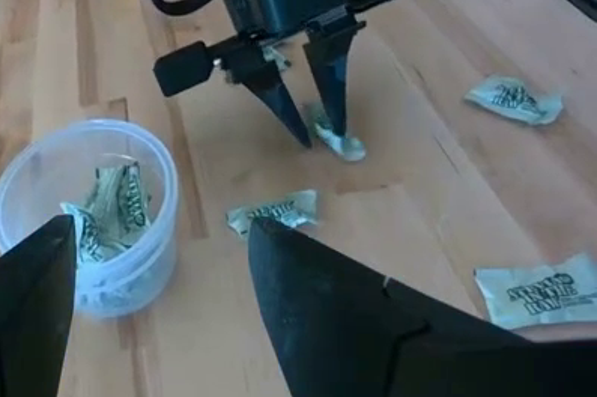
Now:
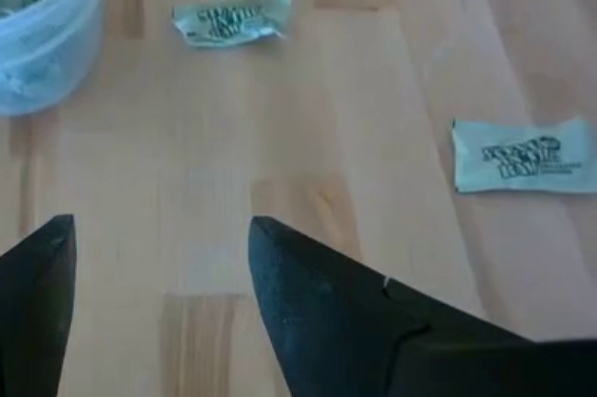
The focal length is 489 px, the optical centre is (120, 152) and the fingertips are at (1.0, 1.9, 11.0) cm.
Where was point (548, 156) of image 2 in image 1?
[565, 291]
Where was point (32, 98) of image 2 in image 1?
[133, 300]
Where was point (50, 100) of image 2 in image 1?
[147, 298]
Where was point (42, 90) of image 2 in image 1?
[140, 293]
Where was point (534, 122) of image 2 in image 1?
[546, 262]
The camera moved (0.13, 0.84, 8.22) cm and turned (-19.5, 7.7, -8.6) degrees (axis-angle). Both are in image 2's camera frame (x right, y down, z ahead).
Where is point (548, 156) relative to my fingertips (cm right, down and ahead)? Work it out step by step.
Same point in image 1: (565, 291)
Lens distortion: small
Corrected for the turn = (565, 291) rotated by (19.5, -7.7, 8.6) degrees = (429, 167)
Shift in x = 429 - 548 = -119 px
Pixels from centre = 429 - 120 = 309 px
Depth = (focal length × move right - pixels from centre × move ahead) / shift = (489 × 0.13 - 309 × 8.22) / (-119) = (63.57 - 2539.98) / (-119) = -2476.41 / (-119) = 20.8 cm
Right of the camera ≈ 18.5 cm
Down from the camera ≈ 0.2 cm
Offset = (right, down, depth) - fingertips = (18.5, 0.2, 20.8) - (1.0, 1.9, 11.0) = (17.5, -1.7, 9.8) cm
Between the fingers? no
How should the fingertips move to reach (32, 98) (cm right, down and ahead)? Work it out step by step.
Same point in image 1: (133, 300)
Lens distortion: small, but the shift is too small to rely on once the turn is undone
Estimated depth ≈ 21.4 cm
Right of the camera = (x - centre x) × depth / focal length = (32 - 120) × 21.4 / 489 = -3.9 cm
Down from the camera = (y - centre y) × depth / focal length = (98 - 152) × 21.4 / 489 = -2.4 cm
Offset = (right, down, depth) - fingertips = (-3.9, -2.4, 21.4) - (1.0, 1.9, 11.0) = (-4.9, -4.3, 10.4) cm
Between the fingers? no
